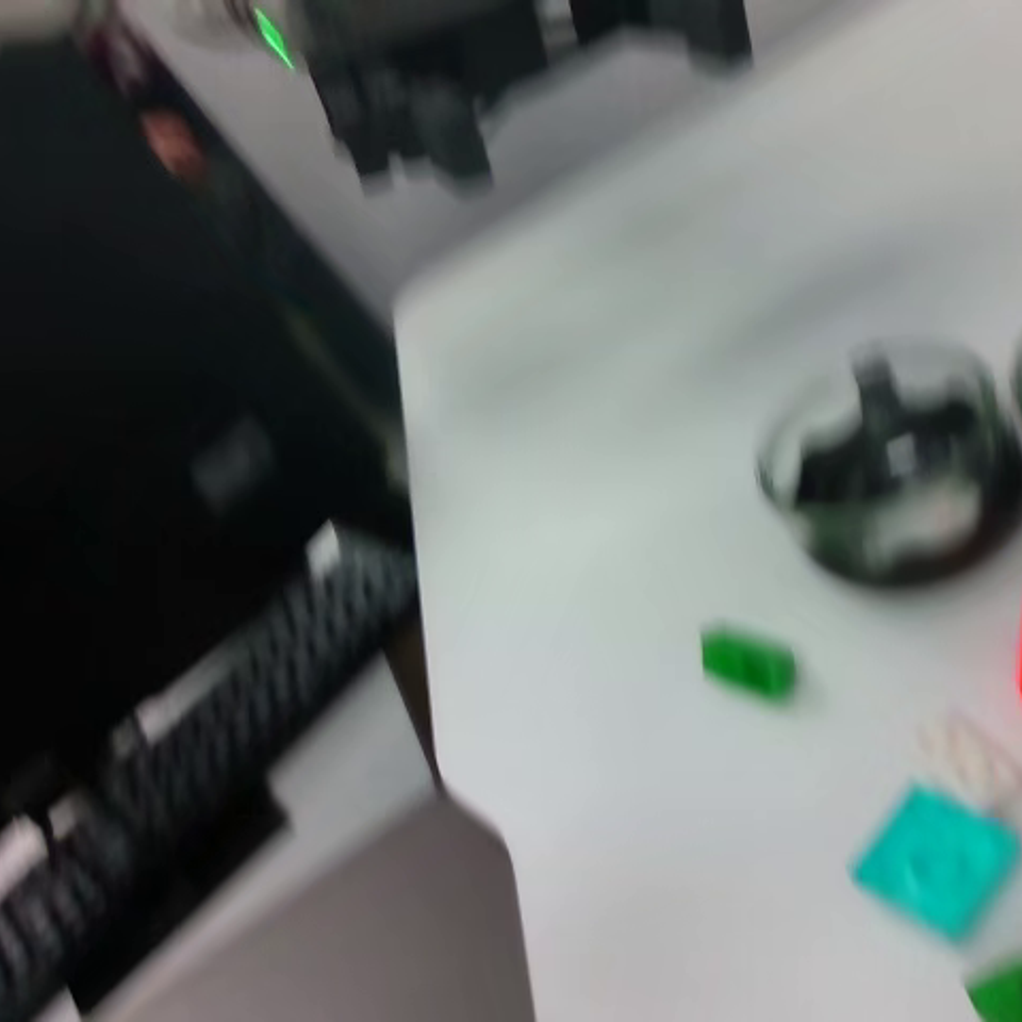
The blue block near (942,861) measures 32 mm across.
